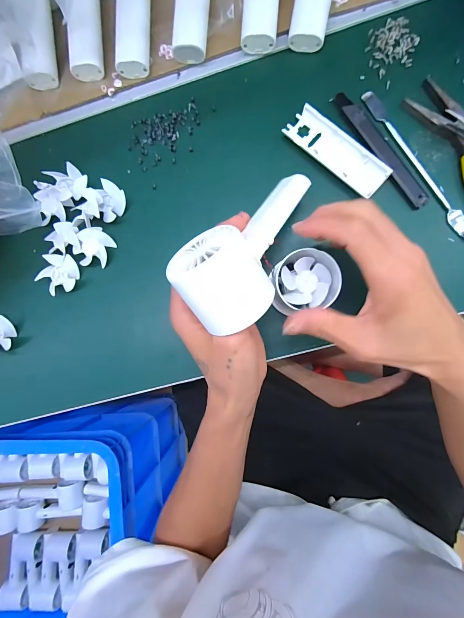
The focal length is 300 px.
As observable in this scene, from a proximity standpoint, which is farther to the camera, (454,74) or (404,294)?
(454,74)

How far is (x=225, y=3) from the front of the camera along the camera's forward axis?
0.306 m

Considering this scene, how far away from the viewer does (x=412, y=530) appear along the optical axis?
377mm

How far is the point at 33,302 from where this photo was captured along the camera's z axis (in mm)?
316

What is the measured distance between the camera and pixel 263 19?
0.284 meters

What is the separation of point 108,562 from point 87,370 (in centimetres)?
18.4

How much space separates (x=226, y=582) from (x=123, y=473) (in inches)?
9.16

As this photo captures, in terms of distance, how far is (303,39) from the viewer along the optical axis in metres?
0.286

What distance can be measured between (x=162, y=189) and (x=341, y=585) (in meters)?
0.404

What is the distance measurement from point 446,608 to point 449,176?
14.07 inches

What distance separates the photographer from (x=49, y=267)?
30.5 centimetres

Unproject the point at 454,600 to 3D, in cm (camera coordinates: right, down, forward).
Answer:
(17.7, 23.2, 23.9)

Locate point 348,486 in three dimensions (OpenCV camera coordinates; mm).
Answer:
(180, 276, 467)

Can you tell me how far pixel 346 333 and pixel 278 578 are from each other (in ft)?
0.666

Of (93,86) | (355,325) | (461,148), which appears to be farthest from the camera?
(93,86)

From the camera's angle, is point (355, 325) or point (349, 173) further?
point (349, 173)

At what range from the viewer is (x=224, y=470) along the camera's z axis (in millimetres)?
276

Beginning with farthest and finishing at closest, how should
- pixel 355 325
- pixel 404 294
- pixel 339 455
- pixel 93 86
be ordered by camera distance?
pixel 339 455, pixel 93 86, pixel 355 325, pixel 404 294

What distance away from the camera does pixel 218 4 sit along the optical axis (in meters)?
0.306

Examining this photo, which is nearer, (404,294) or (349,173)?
(404,294)

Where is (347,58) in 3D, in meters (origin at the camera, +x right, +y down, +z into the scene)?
(0.113, -0.245, 0.293)

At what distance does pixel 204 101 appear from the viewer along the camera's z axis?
306 millimetres
